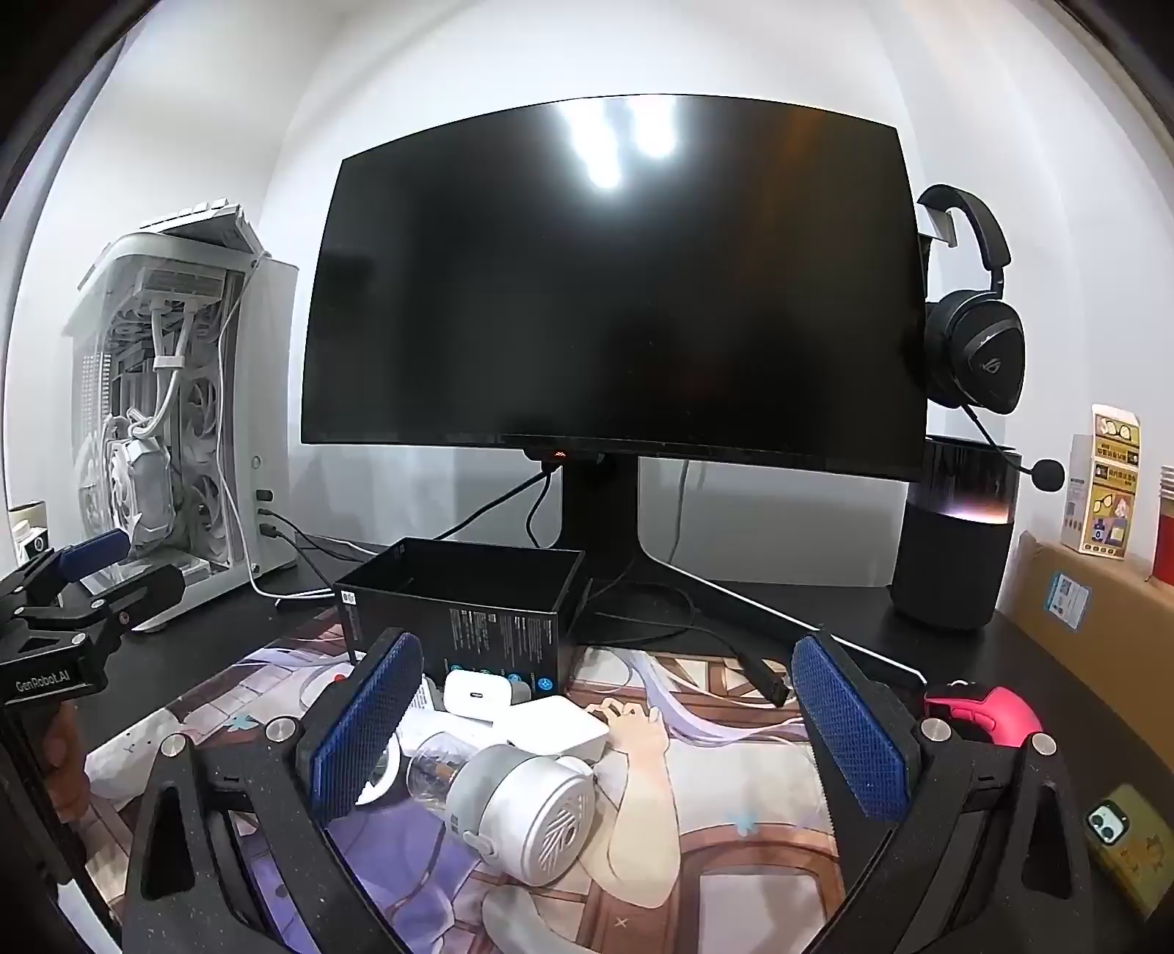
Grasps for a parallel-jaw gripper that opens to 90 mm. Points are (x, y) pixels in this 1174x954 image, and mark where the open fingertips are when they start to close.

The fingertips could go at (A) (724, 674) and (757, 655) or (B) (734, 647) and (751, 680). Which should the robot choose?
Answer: A

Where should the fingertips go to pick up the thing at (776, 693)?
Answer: [[714, 669], [768, 657]]

